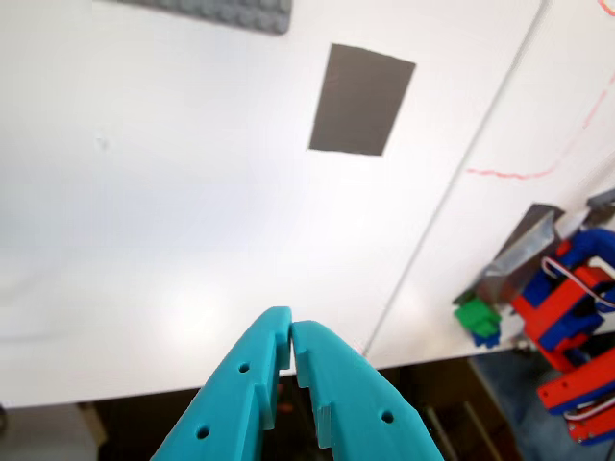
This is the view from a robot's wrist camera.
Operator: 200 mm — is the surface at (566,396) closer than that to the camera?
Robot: no
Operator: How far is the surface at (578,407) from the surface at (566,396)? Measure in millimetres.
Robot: about 16 mm
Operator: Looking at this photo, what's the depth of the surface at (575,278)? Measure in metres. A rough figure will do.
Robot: about 0.26 m
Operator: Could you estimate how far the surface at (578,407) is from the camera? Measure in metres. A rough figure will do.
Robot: about 0.26 m
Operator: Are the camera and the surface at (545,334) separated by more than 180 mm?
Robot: yes
